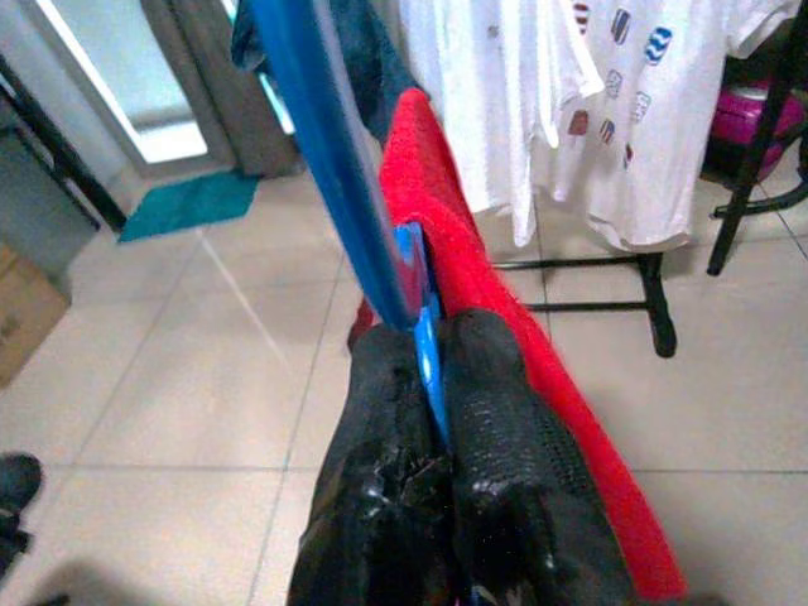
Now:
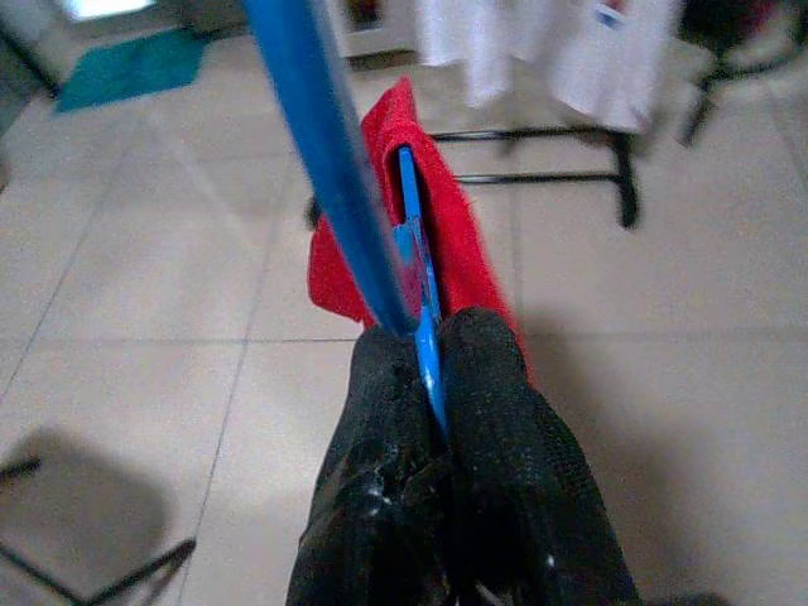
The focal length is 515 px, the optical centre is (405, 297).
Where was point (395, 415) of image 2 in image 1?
on the gripper
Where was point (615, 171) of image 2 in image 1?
[646, 301]
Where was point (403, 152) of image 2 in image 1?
moved
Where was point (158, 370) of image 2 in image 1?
[196, 498]
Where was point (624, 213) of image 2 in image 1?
[658, 341]
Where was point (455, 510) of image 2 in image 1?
on the gripper
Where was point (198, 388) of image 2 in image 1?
[235, 518]
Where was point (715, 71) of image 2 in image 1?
[735, 207]
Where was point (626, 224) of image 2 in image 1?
[663, 352]
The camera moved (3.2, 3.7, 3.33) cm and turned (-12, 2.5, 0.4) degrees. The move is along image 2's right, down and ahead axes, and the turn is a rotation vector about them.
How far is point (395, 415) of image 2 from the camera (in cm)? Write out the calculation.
In image 1: it moves with the camera, so can't triangulate
Depth ≈ 6.6 cm
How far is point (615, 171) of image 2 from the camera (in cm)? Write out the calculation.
In image 1: (646, 301)
Lens distortion: small
With the camera's turn undone = (646, 301) rotated by (12, -2.5, -0.4) degrees = (623, 191)
Parallax in y = 191 − 171 = 20 px
Pixels from centre = 191 − 297 = -106 px
Depth = (focal length × move down − pixels from centre × move ahead) ÷ parallax = (515 × 3.7 − (-106) × 3.33) ÷ 20 = (1905.5 − (-352.98)) ÷ 20 = 2258.48 ÷ 20 = 112.9 cm
